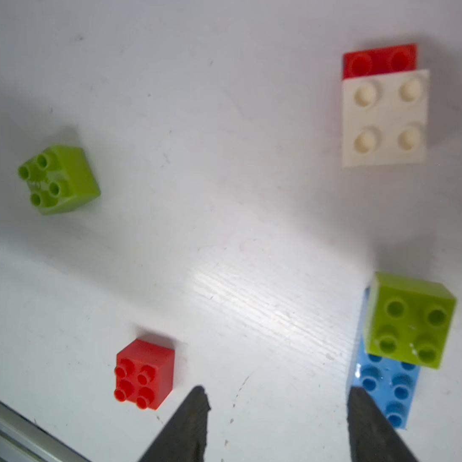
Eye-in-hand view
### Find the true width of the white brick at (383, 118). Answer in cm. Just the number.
3.1

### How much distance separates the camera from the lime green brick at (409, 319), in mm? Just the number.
123

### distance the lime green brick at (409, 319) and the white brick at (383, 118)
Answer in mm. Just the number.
79

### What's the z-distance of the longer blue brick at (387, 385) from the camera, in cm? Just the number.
15.0

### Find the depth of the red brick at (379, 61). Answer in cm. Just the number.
12.1

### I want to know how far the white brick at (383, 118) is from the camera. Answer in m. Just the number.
0.109

